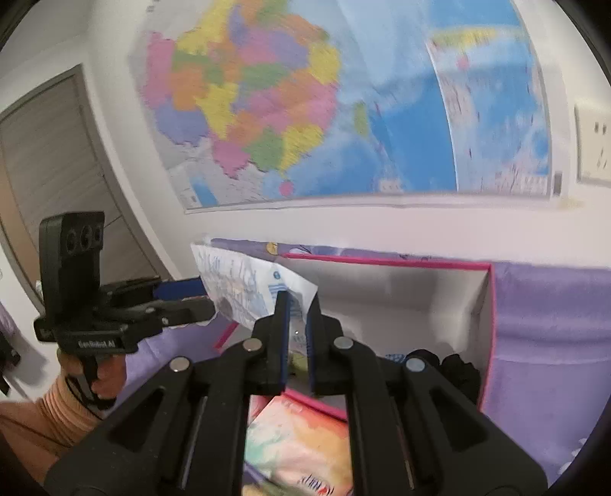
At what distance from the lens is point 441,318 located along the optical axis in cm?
25.4

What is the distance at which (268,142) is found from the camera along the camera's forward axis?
1.198 feet

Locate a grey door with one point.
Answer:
(50,160)

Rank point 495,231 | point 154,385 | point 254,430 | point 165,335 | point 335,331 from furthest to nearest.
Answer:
point 165,335
point 495,231
point 254,430
point 335,331
point 154,385

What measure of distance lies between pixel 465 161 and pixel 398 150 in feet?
0.28

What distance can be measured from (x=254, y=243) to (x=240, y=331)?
0.28 m

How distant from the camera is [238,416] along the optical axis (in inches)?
1.81

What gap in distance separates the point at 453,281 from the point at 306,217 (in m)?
0.27

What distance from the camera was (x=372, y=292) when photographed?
30.6 cm

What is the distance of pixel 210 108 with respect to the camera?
1.299 ft

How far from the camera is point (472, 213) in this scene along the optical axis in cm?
23.1

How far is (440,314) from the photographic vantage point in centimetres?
25.7

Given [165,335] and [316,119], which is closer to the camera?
[316,119]

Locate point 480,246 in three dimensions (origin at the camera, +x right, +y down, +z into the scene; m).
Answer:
(0.244, 0.009, 0.243)

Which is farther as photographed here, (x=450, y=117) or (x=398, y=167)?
(x=398, y=167)

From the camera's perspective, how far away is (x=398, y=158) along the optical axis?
0.840ft

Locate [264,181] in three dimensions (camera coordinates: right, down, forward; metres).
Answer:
(-0.059, -0.109, 0.425)

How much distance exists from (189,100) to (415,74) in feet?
1.48
